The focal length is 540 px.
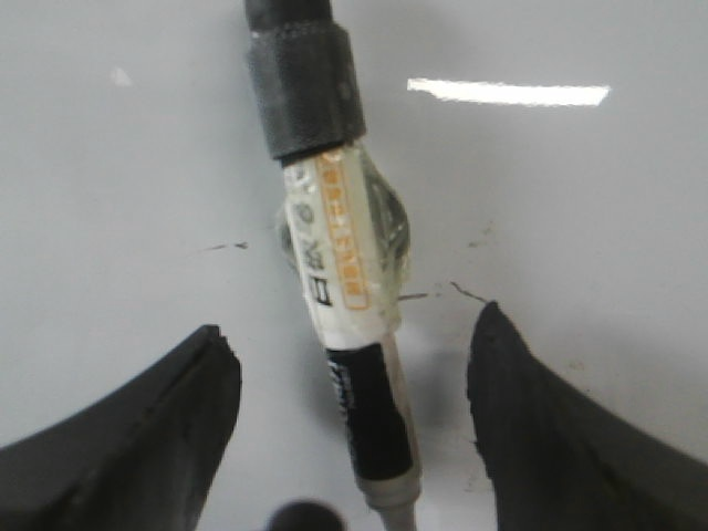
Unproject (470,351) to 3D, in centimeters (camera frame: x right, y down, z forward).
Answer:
(2.7, 2.6, 12.6)

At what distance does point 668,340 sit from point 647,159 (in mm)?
46

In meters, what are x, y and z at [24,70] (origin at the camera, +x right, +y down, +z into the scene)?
(-0.074, -0.038, 0.123)

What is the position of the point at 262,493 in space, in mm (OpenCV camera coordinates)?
(-25, 69, 148)

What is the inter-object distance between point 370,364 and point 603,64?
8.3 cm

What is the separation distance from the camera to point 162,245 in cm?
13.2

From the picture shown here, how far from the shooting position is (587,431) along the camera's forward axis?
0.255 ft

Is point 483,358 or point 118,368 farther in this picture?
point 118,368

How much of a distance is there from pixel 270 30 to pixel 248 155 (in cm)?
3.6

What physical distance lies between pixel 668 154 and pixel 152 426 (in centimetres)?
12.1

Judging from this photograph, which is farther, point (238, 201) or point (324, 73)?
point (238, 201)

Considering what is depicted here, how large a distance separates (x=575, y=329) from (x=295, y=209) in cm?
7.9

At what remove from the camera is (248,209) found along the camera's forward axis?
0.13m

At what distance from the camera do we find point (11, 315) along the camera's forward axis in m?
0.14

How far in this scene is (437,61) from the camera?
12.1 cm

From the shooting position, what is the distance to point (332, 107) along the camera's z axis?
0.327ft

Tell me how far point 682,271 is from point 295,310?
0.10 m

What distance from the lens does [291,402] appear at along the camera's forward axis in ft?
0.47

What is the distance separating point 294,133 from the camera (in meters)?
0.10

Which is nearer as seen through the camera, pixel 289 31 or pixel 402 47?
pixel 289 31

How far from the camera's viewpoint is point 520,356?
0.325ft
